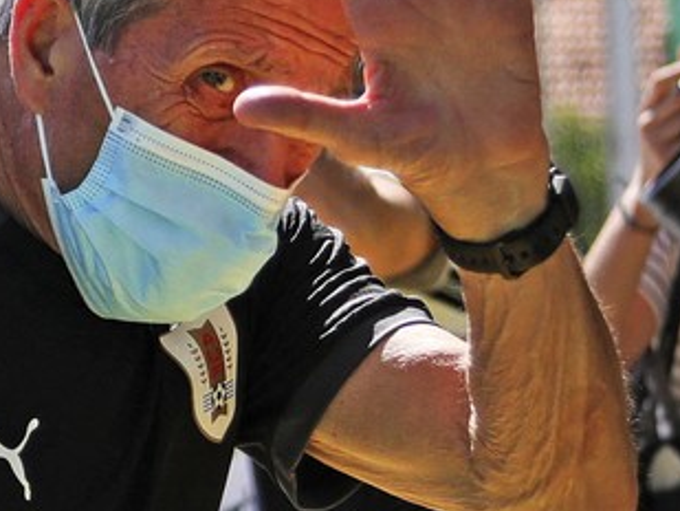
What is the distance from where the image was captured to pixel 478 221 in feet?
8.11

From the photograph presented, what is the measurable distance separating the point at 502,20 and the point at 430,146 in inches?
5.1

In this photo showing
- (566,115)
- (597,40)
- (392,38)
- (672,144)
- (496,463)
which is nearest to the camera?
(392,38)

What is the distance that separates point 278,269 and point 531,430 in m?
0.40

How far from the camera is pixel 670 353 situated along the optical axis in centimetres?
458

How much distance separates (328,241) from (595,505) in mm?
452

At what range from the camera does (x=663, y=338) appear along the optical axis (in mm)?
4597

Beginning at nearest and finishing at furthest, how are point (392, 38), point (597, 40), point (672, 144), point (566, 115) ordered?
point (392, 38) → point (672, 144) → point (566, 115) → point (597, 40)

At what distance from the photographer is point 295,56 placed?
2592 mm

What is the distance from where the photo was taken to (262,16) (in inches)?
101

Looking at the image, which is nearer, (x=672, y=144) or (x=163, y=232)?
(x=163, y=232)

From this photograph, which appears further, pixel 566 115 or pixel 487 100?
pixel 566 115

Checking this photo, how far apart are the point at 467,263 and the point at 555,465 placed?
36 cm

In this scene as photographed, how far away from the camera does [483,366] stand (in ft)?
8.85

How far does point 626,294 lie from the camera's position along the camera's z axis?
14.9ft

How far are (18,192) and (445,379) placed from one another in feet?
1.69

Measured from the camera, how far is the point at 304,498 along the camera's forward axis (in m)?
2.95

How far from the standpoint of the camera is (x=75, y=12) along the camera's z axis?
2612 mm

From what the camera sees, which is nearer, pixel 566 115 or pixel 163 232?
pixel 163 232

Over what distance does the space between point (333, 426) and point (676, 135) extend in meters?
1.68

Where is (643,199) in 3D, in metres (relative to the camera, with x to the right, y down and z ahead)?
(0.51, -0.09, 4.45)

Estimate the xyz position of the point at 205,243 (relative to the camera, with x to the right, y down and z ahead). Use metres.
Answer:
(-0.13, -0.01, 2.62)

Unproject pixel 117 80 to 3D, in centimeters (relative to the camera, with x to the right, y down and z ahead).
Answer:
(-22, -17, 261)
